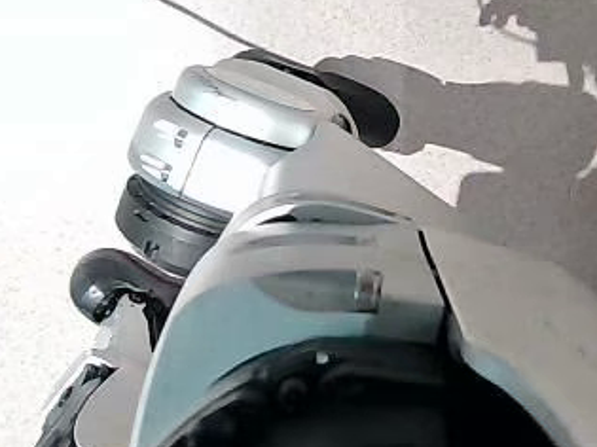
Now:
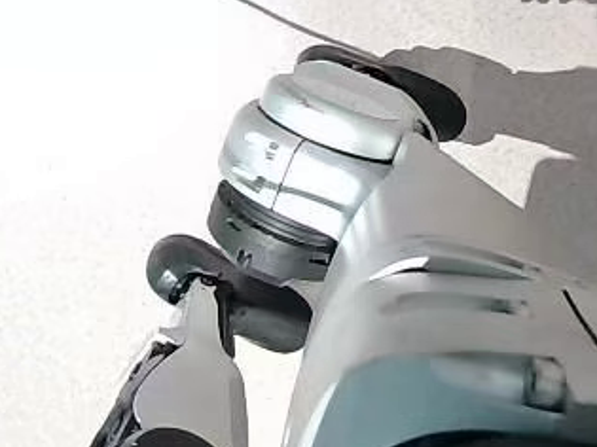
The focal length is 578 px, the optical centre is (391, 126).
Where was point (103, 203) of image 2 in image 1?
[17, 222]
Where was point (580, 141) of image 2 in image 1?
[511, 144]
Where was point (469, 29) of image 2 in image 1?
[399, 35]
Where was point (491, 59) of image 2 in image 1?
[422, 70]
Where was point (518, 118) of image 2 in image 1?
[451, 123]
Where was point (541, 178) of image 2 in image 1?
[474, 182]
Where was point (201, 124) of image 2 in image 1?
[125, 135]
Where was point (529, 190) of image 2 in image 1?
[464, 194]
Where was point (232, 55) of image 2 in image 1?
[157, 63]
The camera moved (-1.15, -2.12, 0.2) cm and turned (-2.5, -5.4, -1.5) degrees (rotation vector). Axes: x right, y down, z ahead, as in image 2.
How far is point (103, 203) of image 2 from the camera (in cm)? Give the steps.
Match in image 1: (17, 222)
Lens distortion: too large to triangulate
Estimated depth ≈ 61.1 cm
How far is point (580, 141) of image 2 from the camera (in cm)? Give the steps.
Match in image 1: (511, 144)
Lens distortion: small
Corrected for the turn = (511, 144) rotated by (2.5, 5.4, 1.5) degrees = (569, 123)
Disparity in y = 123 - 141 = -18 px
Pixels from centre = 123 - 126 = -3 px
Depth = (focal length * move down - pixels from centre * move ahead) / disparity = (578 * (-2.12) - (-3) * 0.2) / (-18) = (-1225.36 - (-0.6)) / (-18) = -1224.76 / (-18) = 68.0 cm
